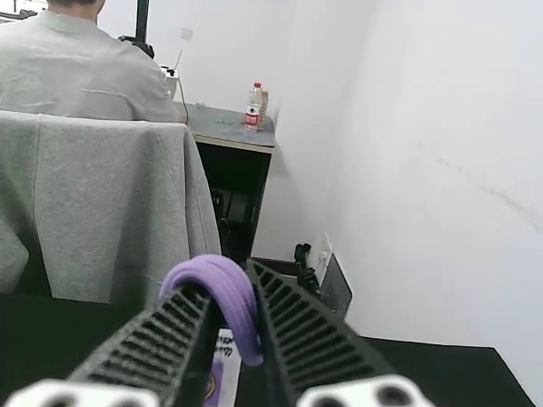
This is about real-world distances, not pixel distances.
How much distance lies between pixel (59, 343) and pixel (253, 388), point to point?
10.2 in
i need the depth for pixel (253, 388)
20.5 in
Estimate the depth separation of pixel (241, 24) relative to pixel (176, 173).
41.1 in
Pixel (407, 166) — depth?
44.4 in
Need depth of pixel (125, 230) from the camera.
32.1 in
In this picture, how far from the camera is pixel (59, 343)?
21.1 in
